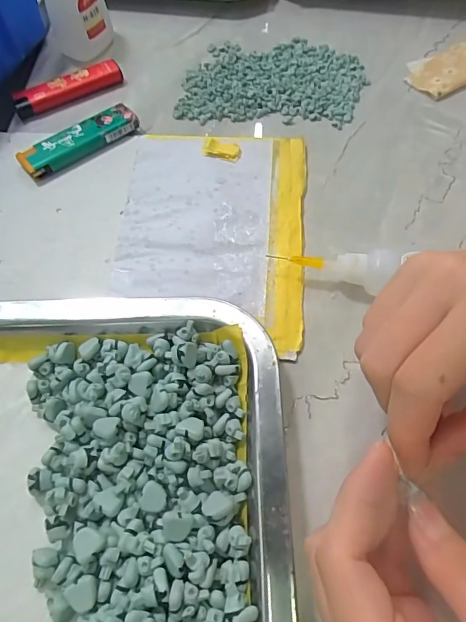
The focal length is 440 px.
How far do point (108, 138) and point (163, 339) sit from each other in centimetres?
15.6

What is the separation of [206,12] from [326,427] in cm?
34.1

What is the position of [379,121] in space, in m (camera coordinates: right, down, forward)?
(0.101, -0.130, 0.305)

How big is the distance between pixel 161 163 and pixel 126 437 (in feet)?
0.579

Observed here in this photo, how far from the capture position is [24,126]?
31.0cm

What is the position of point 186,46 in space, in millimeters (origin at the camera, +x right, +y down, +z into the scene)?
(-37, -211, 353)

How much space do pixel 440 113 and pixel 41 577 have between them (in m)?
0.356

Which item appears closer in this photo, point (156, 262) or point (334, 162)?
point (156, 262)

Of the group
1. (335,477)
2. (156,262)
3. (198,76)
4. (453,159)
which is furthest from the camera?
(198,76)

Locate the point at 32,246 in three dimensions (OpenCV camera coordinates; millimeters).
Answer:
(-120, -38, 263)

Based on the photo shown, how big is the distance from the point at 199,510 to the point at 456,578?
3.75 inches

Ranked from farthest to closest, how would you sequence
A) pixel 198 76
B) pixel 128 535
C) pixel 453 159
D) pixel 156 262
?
pixel 198 76 > pixel 453 159 > pixel 156 262 > pixel 128 535

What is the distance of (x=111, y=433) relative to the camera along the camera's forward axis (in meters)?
0.194

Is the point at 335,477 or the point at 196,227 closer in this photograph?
the point at 335,477

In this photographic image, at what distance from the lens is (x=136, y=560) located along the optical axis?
0.173m

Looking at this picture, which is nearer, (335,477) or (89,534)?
(89,534)

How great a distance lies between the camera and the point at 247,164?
28.5 cm

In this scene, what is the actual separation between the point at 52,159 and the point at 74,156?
14mm

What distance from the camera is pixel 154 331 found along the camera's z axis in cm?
22.6

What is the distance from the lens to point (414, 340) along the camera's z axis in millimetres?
154

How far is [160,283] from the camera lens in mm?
248

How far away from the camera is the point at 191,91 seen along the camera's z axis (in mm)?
320

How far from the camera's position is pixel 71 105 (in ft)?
1.045
